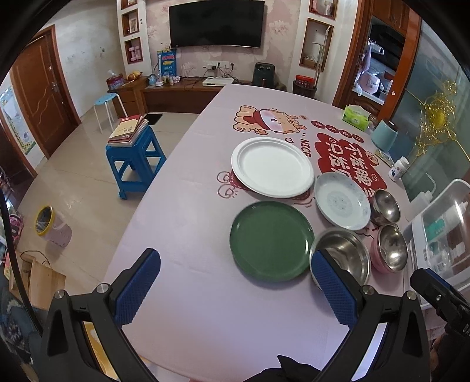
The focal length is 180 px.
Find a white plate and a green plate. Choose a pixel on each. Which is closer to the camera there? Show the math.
White plate: pixel (275, 169), depth ≈ 48.4 cm
Green plate: pixel (271, 238), depth ≈ 36.6 cm
Comparison: 36.6 < 48.4
Closer to the camera: green plate
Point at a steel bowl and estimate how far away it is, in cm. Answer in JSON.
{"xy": [341, 243], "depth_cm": 34.0}
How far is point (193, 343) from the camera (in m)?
0.242
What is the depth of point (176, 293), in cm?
29.7
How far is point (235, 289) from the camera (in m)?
0.309
